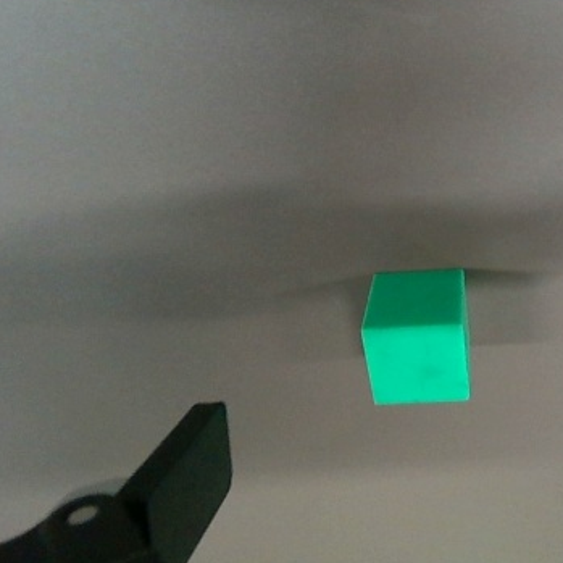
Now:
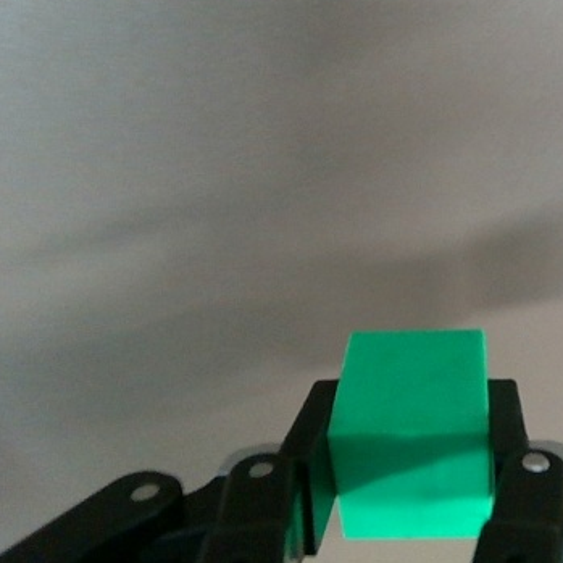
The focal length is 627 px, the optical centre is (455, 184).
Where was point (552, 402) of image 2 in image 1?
hidden
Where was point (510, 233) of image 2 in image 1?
[421, 226]
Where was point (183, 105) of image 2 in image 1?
[156, 58]
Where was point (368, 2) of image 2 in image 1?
[328, 2]
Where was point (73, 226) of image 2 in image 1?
[41, 144]
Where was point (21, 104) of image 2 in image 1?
[18, 29]
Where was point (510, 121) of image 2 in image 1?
[434, 128]
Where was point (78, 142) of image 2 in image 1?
[60, 72]
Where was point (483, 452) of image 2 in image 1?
moved
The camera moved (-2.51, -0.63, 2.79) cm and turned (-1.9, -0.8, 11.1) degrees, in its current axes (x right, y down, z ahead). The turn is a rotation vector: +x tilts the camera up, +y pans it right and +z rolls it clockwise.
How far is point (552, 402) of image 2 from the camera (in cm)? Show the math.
Match in image 1: hidden, so can't triangulate
Depth ≈ 24.4 cm
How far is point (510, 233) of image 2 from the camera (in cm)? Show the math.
Match in image 1: (421, 226)
Lens distortion: small
Corrected for the turn = (421, 226) rotated by (1.9, 0.8, -11.1) degrees = (436, 210)
Parallax in x = 436 - 510 = -74 px
Pixels from centre = 436 - 455 = -19 px
Depth = (focal length × move right - pixels from centre × move ahead) / parallax = (627 × (-2.51) - (-19) × 2.79) / (-74) = (-1573.77 - (-53.01)) / (-74) = -1520.76 / (-74) = 20.6 cm
